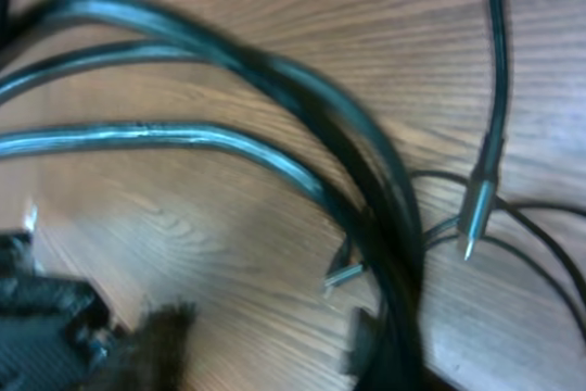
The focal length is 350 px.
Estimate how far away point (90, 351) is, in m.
0.084
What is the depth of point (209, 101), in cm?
39.8
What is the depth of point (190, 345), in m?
0.423
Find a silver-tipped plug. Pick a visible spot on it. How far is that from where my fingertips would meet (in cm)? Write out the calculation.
Where the fingertips would meet: pixel (269, 323), depth ≈ 9.5 cm
Silver-tipped plug: pixel (480, 196), depth ≈ 22.6 cm
Forward = object depth − fingertip depth = 22.6 − 9.5 = 13.1 cm
Right of the fingertips ≈ 13.6 cm
Down from the fingertips ≈ -3.3 cm
Total distance = √(forward² + right² + down²) = √(13.1² + 13.6² + (-3.3)²) = 19.2 cm
